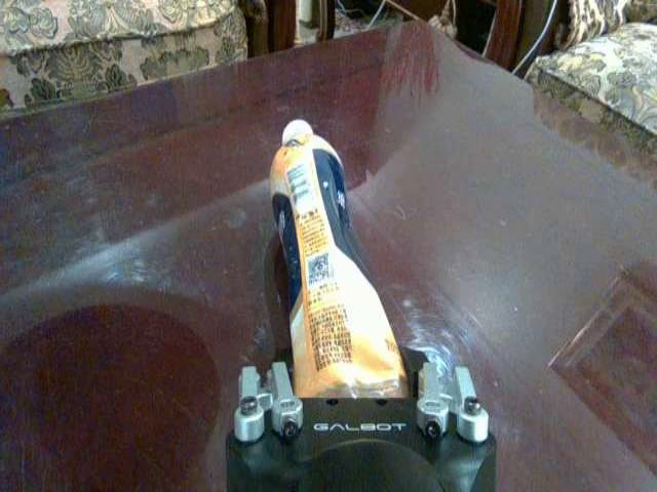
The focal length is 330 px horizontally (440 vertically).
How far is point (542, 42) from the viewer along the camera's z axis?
35.05 inches

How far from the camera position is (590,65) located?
82.5cm

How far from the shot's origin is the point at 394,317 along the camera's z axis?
257 millimetres

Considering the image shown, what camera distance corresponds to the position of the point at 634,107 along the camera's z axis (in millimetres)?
755

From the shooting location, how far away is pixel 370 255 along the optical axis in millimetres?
291

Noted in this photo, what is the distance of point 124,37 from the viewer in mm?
653

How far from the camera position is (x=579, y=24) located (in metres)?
0.875

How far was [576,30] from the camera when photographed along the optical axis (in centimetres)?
86.9
